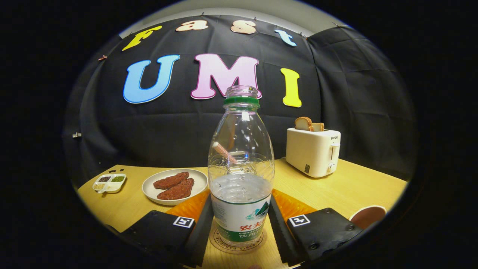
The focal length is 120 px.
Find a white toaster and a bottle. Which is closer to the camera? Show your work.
White toaster: at (312, 147), depth ~ 32.2 cm
Bottle: at (241, 152), depth ~ 9.4 cm
Comparison: 9.4 < 32.2
Closer to the camera: bottle
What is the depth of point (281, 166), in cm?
46.6
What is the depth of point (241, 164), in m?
0.094
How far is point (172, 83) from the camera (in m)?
0.437
